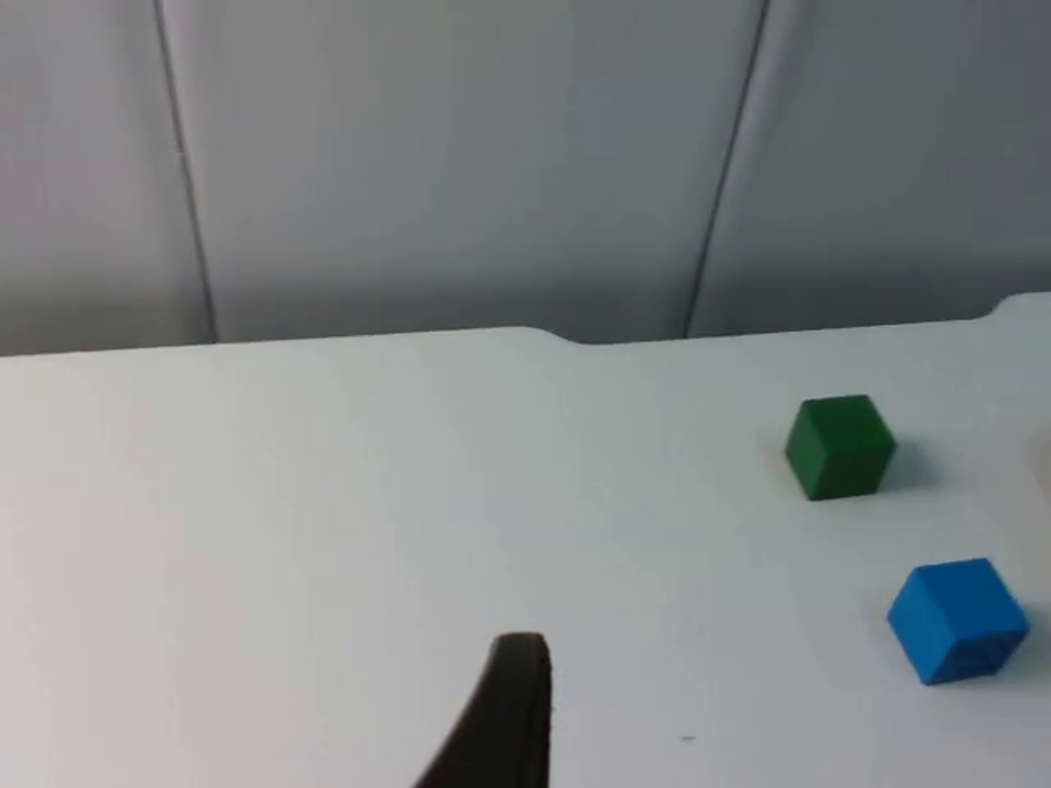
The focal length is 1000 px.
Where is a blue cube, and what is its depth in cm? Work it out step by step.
Location: (956, 618)
Endpoints: (927, 565), (988, 675)
Size in pixels = √((988 - 927)² + (675 - 565)²) = 126 px
Real size ≈ 7.4 cm
Depth = focal length × real size / size in pixels = 1000 × 7.4 / 126 = 58.7 cm
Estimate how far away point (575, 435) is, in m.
0.730
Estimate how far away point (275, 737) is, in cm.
54.9
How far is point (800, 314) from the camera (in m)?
0.920
